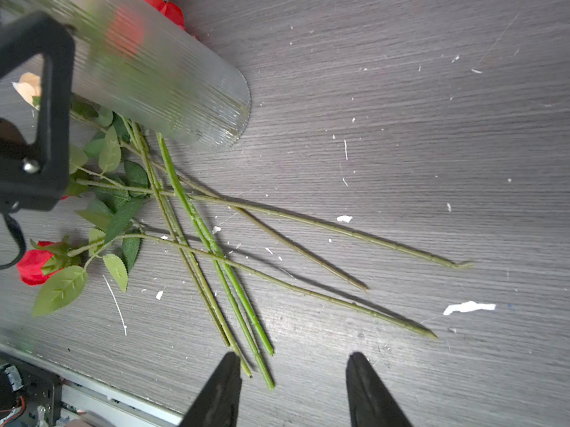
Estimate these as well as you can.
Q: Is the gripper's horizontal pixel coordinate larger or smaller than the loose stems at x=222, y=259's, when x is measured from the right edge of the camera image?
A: Smaller
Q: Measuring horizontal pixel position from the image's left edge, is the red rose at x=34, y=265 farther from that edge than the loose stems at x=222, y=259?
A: No
